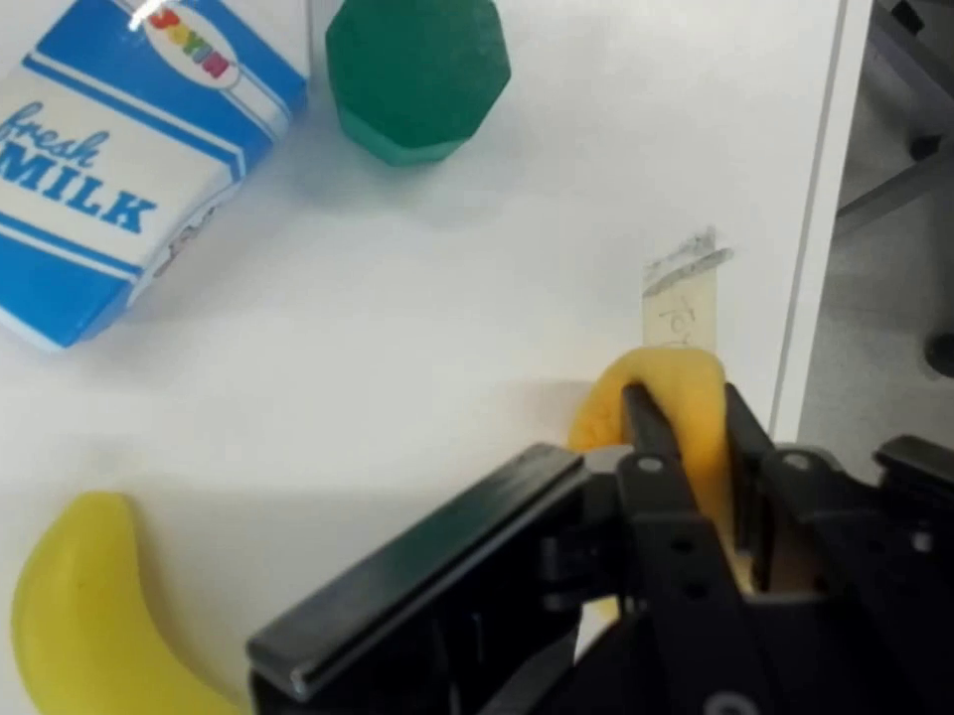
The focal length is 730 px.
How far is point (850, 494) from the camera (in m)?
0.123
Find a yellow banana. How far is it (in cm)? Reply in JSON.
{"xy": [98, 616], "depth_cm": 17.8}
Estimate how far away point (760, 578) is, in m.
0.132
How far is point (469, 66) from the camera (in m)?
0.165
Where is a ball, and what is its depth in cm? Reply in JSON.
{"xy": [684, 370], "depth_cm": 16.3}
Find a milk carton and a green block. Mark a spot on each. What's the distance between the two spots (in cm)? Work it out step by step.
Milk carton: pixel (92, 168), depth ≈ 14.3 cm
Green block: pixel (416, 74), depth ≈ 16.3 cm
Gap across the image ≈ 6.5 cm
Depth gap = 16.3 - 14.3 = 2.0 cm
Total distance = √(gap across the image² + depth gap²) = √(6.5² + 2.0²) = 6.8 cm
